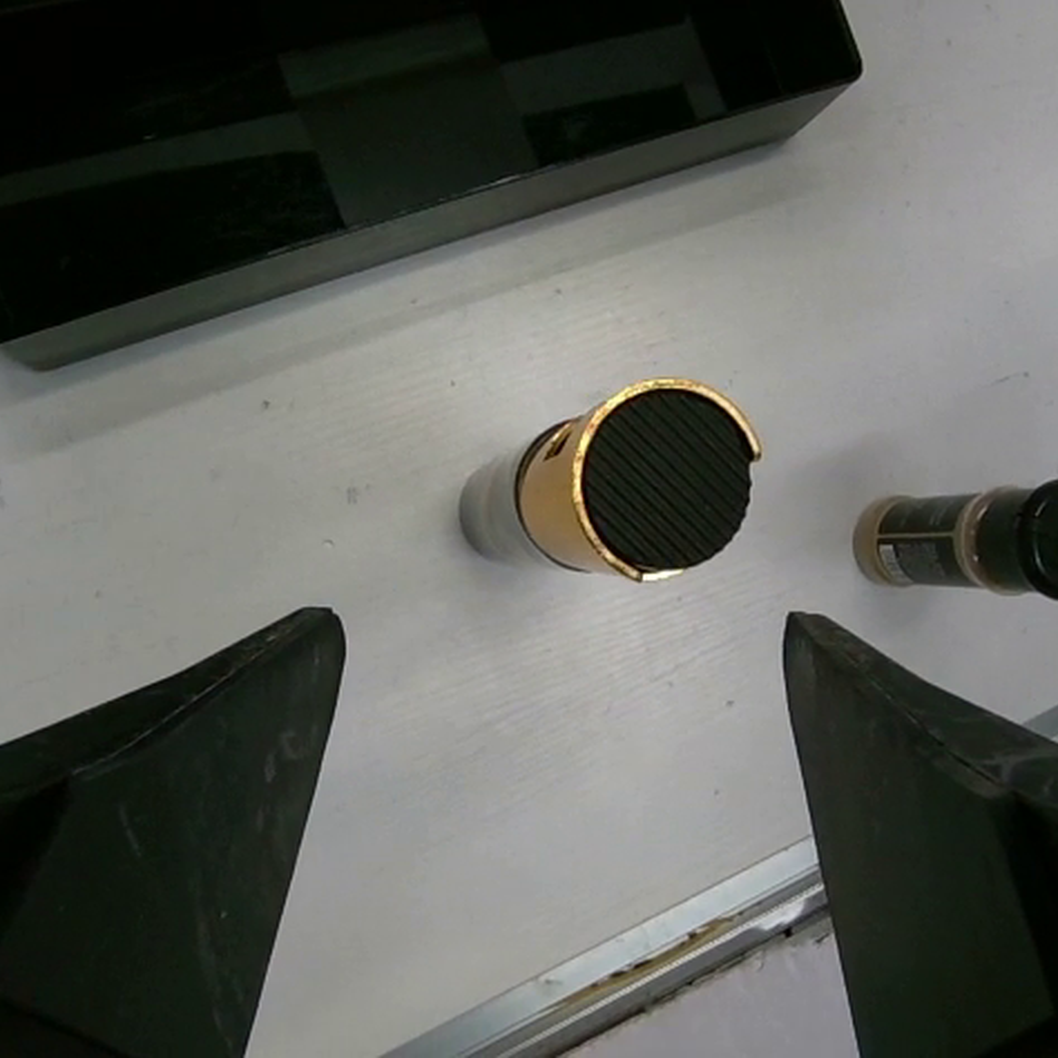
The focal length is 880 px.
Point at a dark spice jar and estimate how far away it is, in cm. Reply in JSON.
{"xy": [1045, 539], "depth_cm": 28.9}
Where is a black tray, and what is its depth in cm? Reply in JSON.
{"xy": [132, 164], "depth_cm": 30.7}
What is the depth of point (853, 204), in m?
0.39
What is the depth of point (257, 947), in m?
0.12
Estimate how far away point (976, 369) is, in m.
0.41
